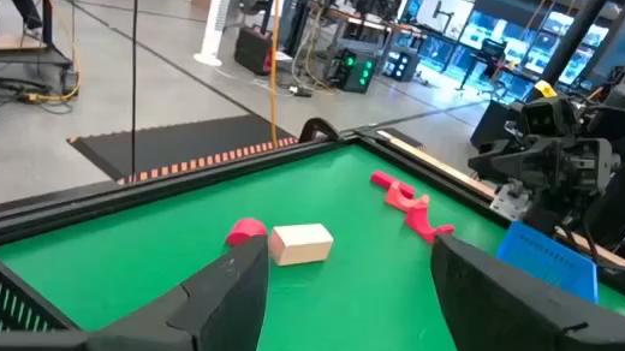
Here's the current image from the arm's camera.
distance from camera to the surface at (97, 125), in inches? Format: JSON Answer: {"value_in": 87}
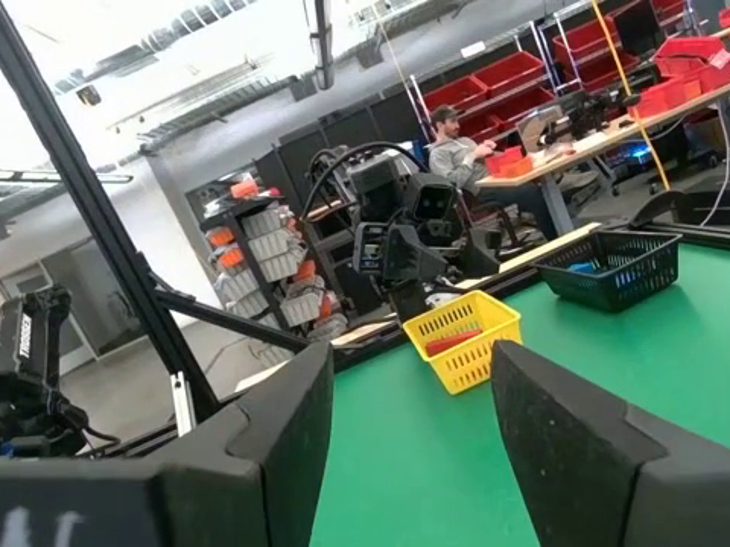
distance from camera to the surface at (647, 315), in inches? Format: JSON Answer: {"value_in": 21}
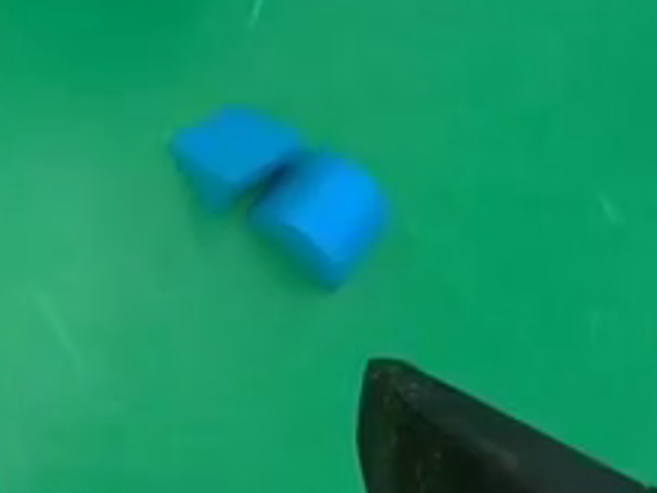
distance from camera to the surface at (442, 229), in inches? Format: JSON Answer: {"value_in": 14}
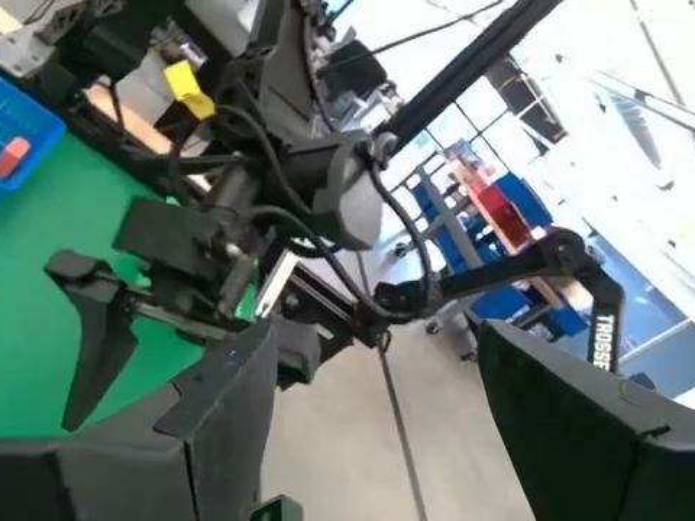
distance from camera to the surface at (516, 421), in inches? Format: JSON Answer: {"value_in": 3}
